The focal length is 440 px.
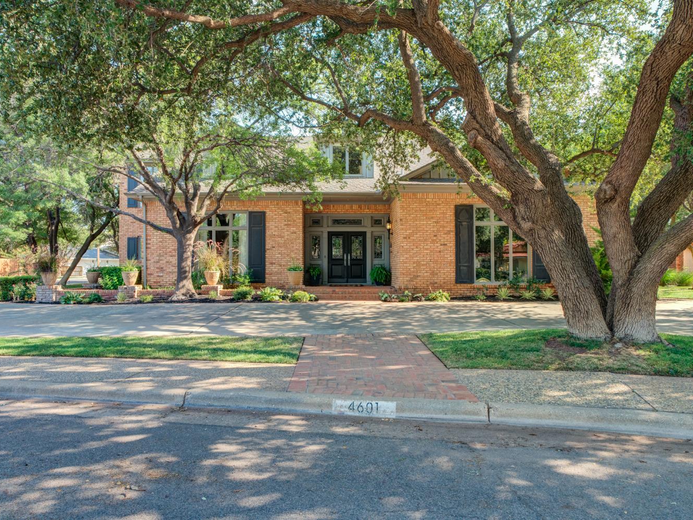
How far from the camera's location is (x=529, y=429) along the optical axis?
4.29 m

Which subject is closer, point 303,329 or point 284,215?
point 303,329

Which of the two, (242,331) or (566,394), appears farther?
(242,331)

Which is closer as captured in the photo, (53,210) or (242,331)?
(242,331)

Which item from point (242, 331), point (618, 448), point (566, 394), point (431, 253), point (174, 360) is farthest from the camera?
point (431, 253)

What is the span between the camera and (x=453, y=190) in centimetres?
1511

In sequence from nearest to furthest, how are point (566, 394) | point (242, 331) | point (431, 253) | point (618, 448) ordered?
1. point (618, 448)
2. point (566, 394)
3. point (242, 331)
4. point (431, 253)

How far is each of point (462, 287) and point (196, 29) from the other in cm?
1117

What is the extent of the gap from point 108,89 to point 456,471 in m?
7.55

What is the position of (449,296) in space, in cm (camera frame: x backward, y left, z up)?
(-1481, -346, -123)

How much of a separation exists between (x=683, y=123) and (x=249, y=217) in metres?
12.9

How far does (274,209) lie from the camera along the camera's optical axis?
16.2 meters

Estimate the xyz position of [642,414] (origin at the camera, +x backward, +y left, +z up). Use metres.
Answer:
(-4.39, -2.94, -1.53)

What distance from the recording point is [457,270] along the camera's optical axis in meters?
15.2

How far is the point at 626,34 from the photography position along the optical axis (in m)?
9.69

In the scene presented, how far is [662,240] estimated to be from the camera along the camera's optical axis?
6.20 meters

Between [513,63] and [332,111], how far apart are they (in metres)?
4.52

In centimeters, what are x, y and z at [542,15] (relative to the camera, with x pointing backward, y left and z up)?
(-951, -424, 528)

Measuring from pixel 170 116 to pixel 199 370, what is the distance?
583cm

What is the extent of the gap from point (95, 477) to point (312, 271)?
14.3 m

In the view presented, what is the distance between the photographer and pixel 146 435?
12.8 feet

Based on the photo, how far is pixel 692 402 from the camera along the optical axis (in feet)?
15.4

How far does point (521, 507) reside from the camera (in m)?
2.82
